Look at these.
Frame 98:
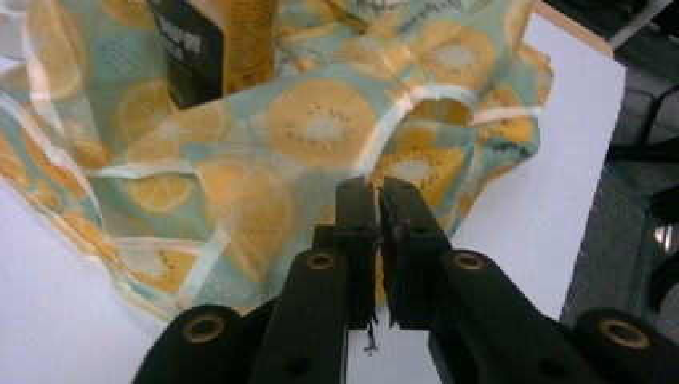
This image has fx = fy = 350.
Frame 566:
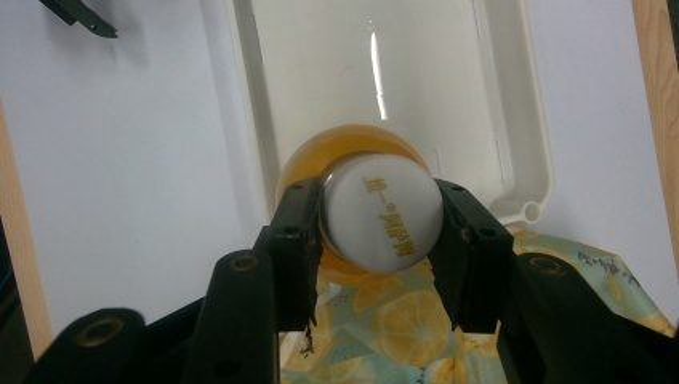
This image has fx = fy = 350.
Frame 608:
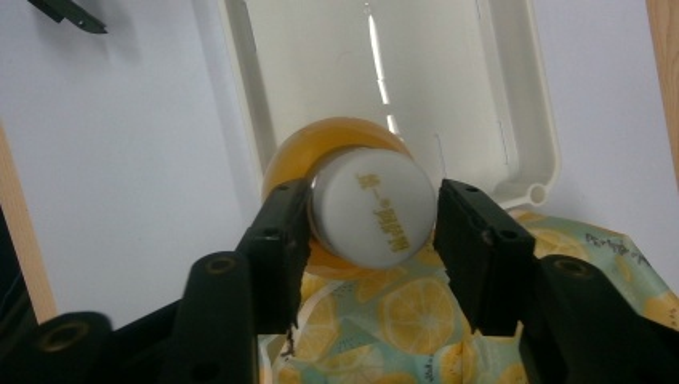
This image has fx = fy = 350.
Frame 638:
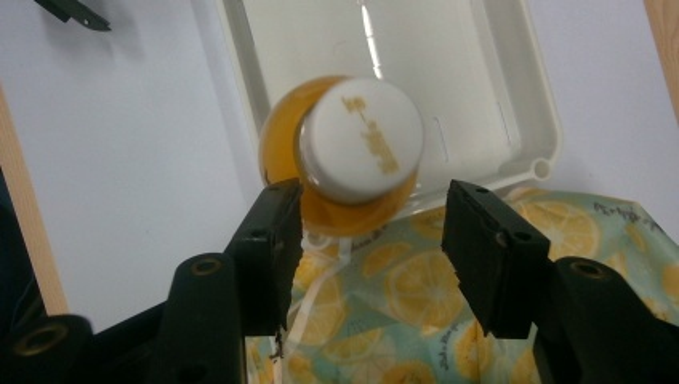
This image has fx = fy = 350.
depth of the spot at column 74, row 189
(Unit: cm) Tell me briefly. Depth: 22.6 cm.
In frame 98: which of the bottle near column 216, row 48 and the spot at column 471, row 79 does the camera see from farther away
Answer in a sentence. The farther one is the spot at column 471, row 79.
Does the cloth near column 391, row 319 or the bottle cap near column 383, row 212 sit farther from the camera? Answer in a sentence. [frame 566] The cloth is the farther one.
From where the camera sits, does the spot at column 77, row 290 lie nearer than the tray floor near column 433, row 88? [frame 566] yes
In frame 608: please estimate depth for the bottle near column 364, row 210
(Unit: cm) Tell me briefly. About 9.4 cm from the camera.
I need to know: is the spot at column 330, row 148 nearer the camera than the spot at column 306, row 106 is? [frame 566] yes
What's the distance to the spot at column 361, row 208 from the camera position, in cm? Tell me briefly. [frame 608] Close to 9.4 cm.
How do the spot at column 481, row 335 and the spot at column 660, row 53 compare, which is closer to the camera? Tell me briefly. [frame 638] Going with the spot at column 481, row 335.
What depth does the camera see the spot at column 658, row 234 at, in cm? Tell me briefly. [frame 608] 30.5 cm.
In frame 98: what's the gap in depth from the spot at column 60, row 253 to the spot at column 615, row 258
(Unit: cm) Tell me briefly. About 83.9 cm further away.
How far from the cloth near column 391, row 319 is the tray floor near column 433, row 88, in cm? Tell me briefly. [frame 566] roughly 17.4 cm
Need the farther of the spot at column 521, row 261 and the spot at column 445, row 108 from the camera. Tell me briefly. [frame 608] the spot at column 445, row 108
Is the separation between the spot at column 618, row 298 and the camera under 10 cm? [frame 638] yes
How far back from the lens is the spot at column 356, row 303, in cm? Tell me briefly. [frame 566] Somewhere near 19.5 cm.
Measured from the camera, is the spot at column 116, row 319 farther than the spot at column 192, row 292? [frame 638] yes
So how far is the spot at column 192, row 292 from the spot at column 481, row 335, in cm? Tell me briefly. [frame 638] About 25.0 cm, straight-line.
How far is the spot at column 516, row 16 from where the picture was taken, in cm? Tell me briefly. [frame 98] About 17.9 cm from the camera.
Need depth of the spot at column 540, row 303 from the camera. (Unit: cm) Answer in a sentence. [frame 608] It's roughly 6.7 cm from the lens.
